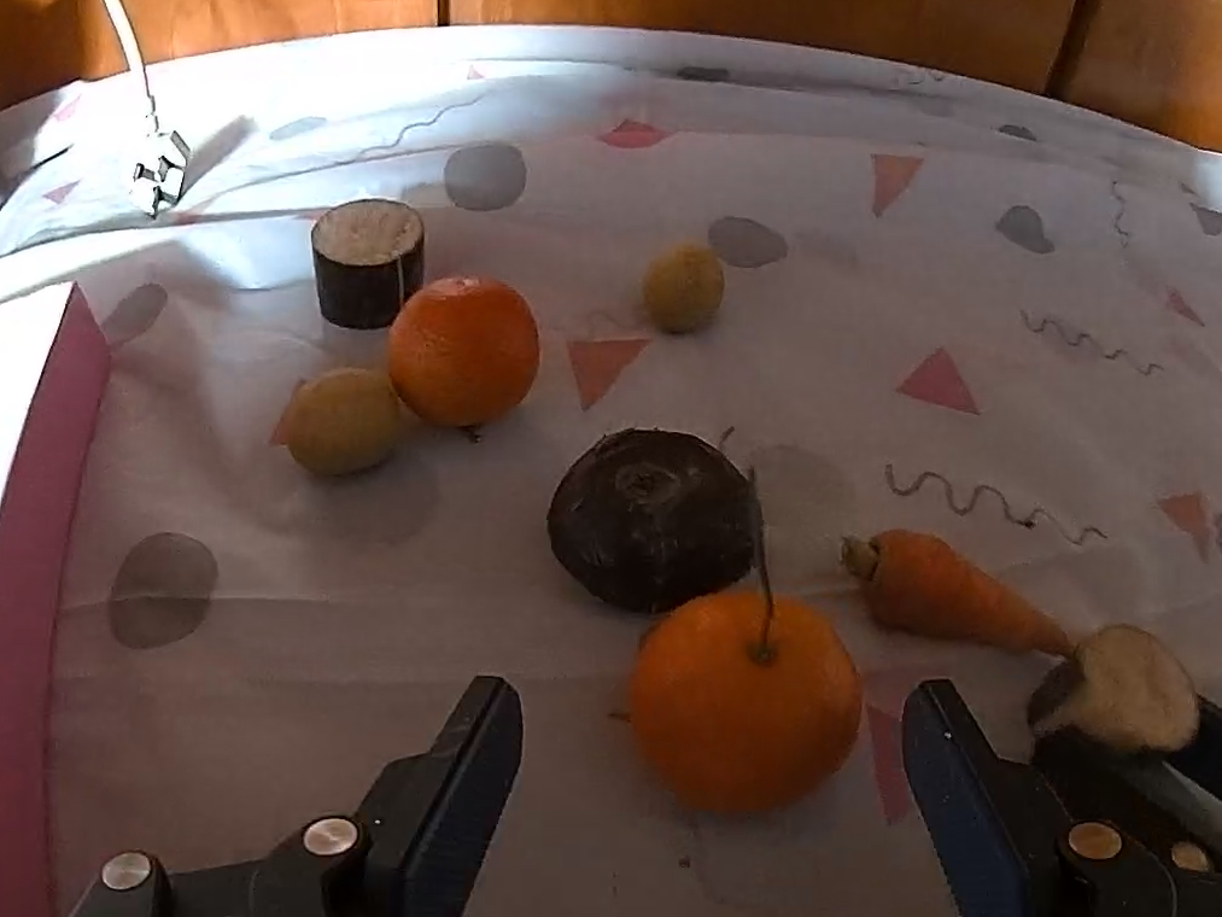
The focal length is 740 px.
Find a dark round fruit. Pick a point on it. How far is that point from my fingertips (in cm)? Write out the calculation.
Where the fingertips would meet: pixel (707, 685), depth: about 13.1 cm
Dark round fruit: pixel (652, 530), depth: about 14.7 cm
Ahead = object depth - fingertip depth = 14.7 - 13.1 = 1.6 cm
Right of the fingertips: about -1.1 cm
Down from the fingertips: about -2.7 cm
Distance = sqrt(ahead^2 + right^2 + down^2) = sqrt(1.6^2 + (-1.1)^2 + (-2.7)^2) = 3.3 cm
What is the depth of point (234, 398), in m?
0.172
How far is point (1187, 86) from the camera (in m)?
0.408
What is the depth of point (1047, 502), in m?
0.197
